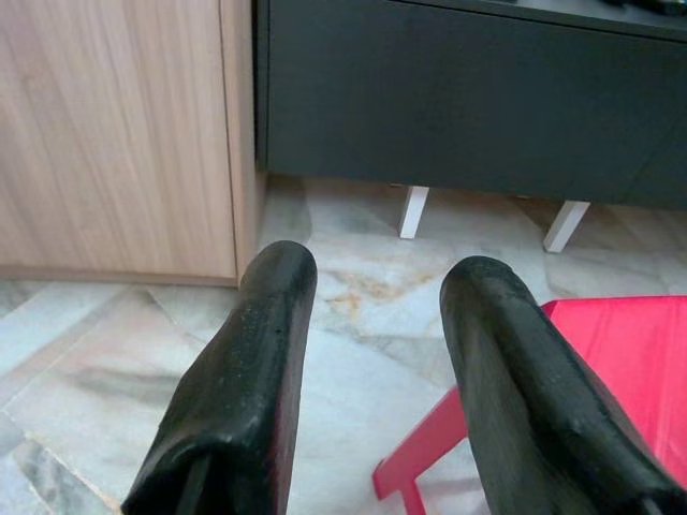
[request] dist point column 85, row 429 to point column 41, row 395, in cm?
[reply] 10.1
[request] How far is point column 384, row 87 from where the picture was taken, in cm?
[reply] 74.8
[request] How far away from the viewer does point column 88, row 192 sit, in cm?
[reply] 66.5
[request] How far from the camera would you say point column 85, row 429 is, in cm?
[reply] 65.9
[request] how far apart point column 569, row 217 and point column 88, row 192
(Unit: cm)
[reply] 103.2
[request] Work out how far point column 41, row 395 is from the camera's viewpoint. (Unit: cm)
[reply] 68.7
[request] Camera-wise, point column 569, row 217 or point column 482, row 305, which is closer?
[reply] point column 482, row 305
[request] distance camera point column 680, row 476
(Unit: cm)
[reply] 26.0
